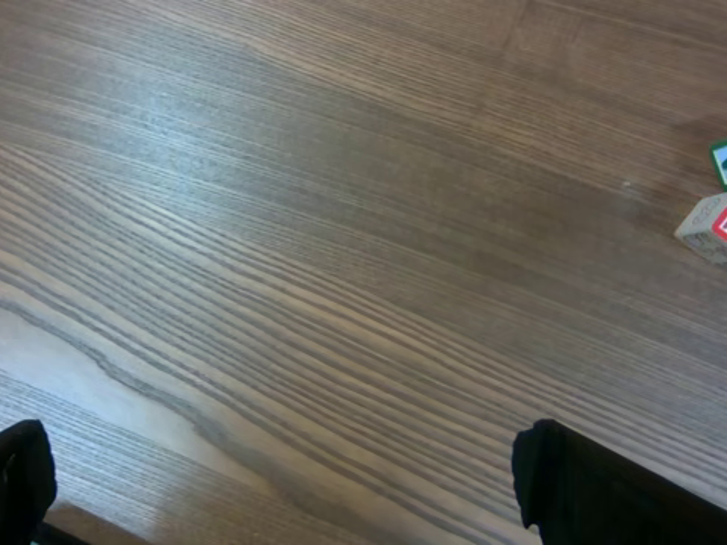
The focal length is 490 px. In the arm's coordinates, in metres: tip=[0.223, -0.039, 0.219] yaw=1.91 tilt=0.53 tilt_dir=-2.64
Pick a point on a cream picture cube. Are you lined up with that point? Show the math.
Cream picture cube: at (726, 229)
Going straight down, the gripper lands at: (322, 348)
Gap right in the picture ≈ 0.228 m
Gap up in the picture ≈ 0.073 m
Picture right, in the arm's axes = (cos(yaw), sin(yaw)) = (cos(1.91), sin(1.91)) = (-0.333, 0.943)
Picture up, in the arm's axes = (-sin(yaw), cos(yaw)) = (-0.943, -0.333)
Move = gap right × picture right + gap up × picture up = 0.228 × (-0.333, 0.943) + 0.073 × (-0.943, -0.333) = (-0.145, 0.191) m
Goal = tip + move = (0.223, -0.039) + (-0.145, 0.191) = (0.078, 0.152) m
Distance to move = √((-0.145)² + 0.191²) = 0.240 m
Lined up (within 0.02 m)? 0.240 ≥ 0.02, so no
